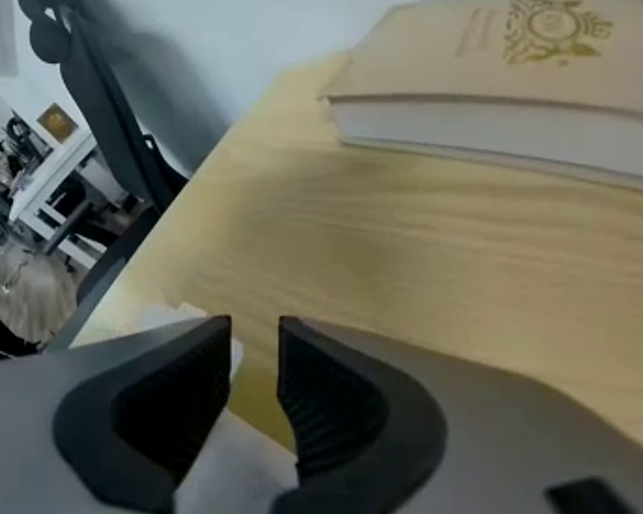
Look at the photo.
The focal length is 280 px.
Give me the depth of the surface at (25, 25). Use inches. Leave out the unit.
17.2
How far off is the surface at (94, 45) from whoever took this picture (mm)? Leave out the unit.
269
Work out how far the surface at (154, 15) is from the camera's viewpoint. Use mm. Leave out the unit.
318
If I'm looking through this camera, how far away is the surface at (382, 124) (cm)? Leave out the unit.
17.1
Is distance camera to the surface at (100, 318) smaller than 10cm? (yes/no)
No.
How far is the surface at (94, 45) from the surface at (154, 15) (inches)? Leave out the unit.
5.0
